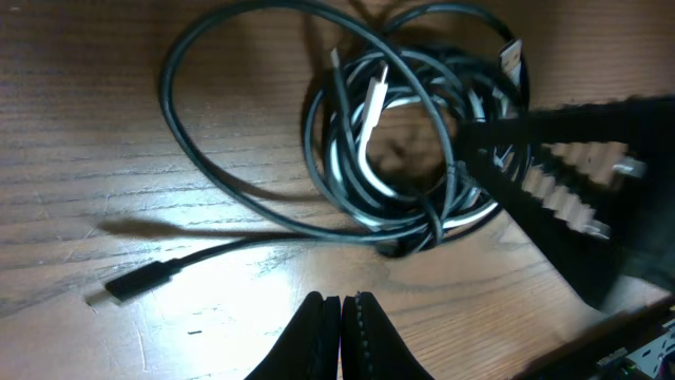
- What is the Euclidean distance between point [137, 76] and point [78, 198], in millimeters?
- 53 mm
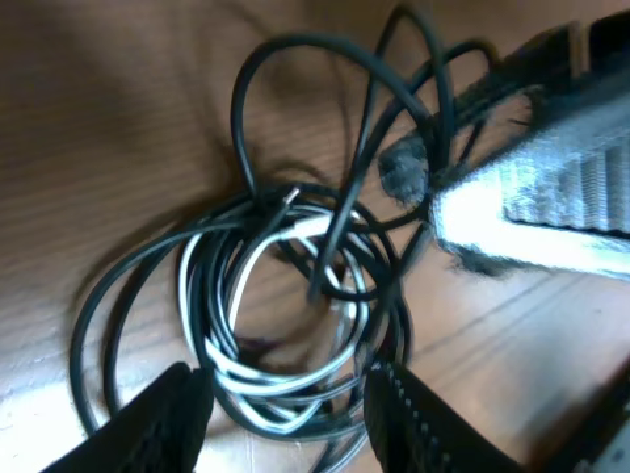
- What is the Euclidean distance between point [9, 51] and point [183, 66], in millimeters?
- 64 mm
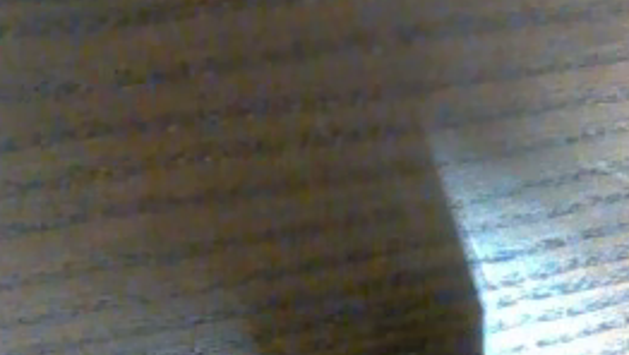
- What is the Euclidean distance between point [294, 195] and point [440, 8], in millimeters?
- 25 mm
